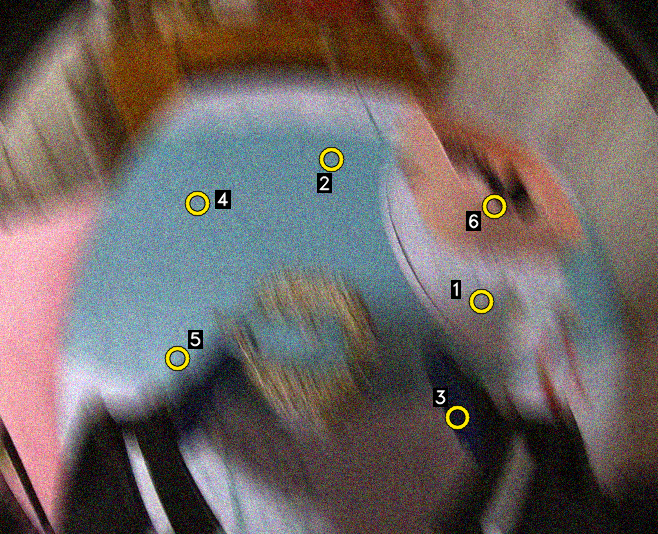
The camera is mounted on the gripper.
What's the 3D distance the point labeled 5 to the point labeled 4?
103 mm or so.
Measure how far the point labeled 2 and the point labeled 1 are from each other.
My estimate is 155 mm.
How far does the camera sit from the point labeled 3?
Looks like 74 mm.
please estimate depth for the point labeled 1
Around 147 mm.
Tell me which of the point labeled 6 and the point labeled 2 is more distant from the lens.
That's the point labeled 2.
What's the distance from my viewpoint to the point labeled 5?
About 110 mm from the camera.
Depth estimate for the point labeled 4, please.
It's 153 mm away.
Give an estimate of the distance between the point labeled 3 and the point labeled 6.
Roughly 114 mm in a straight line.
